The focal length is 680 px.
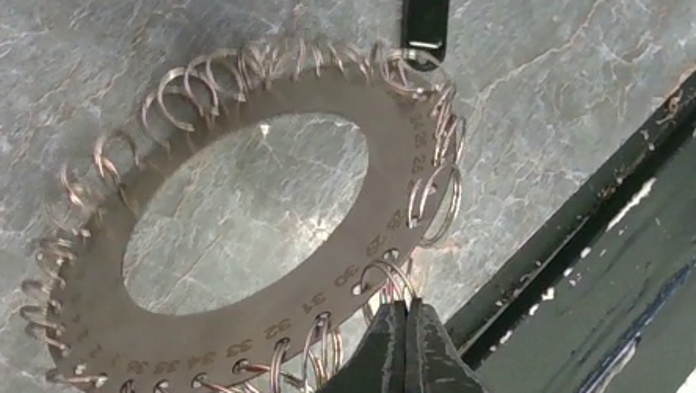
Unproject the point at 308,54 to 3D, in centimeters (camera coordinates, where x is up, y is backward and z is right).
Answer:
(5.9, -28.8, -1.6)

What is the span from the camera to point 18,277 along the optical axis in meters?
0.252

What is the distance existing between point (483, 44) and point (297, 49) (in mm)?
93

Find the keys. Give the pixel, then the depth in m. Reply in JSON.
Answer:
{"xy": [425, 2], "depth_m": 0.306}

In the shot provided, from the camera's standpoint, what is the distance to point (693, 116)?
14.98 inches

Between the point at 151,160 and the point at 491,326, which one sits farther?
the point at 491,326

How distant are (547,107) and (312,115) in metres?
0.127

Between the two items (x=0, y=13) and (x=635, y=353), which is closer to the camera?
(x=0, y=13)

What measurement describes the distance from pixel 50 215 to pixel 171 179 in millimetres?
44

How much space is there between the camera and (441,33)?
309 mm

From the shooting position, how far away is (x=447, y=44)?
315 millimetres

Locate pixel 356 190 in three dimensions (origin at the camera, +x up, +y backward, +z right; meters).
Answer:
(0.003, -0.300, 0.004)

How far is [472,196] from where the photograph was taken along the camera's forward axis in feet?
1.060

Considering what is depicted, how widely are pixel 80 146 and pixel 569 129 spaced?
230 millimetres

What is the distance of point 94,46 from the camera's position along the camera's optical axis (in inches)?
10.22

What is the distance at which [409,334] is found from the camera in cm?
12.2

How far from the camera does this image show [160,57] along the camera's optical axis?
26.8 cm

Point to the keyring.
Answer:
[212,343]

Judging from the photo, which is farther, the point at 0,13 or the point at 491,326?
the point at 491,326
